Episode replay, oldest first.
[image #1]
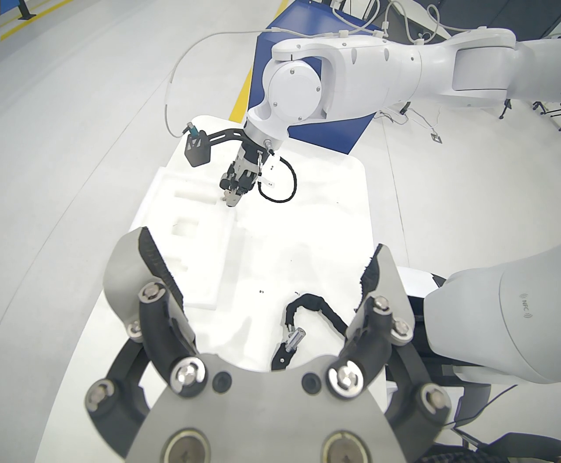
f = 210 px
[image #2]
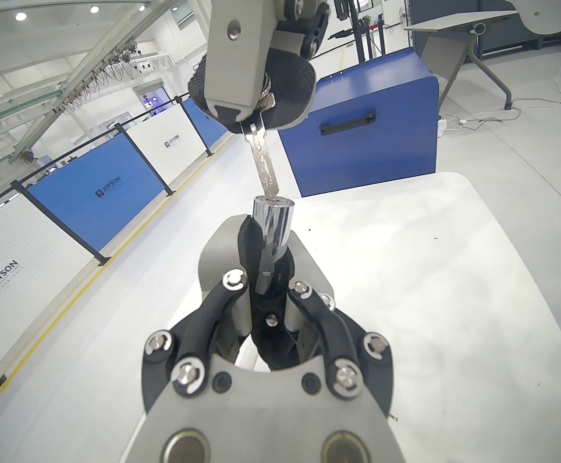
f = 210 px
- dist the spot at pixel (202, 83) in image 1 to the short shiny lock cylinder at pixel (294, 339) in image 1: 7 ft
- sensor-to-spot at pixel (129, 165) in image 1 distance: 4 ft
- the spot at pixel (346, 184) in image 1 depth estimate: 2 ft
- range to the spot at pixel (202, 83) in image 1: 6 ft
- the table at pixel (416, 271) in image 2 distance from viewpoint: 1 ft
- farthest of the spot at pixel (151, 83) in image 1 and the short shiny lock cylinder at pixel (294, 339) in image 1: the spot at pixel (151, 83) in image 1
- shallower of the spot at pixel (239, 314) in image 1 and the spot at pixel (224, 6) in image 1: the spot at pixel (239, 314) in image 1
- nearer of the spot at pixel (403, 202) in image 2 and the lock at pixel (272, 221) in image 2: the lock at pixel (272, 221) in image 2
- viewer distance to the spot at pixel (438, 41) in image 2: 6 ft
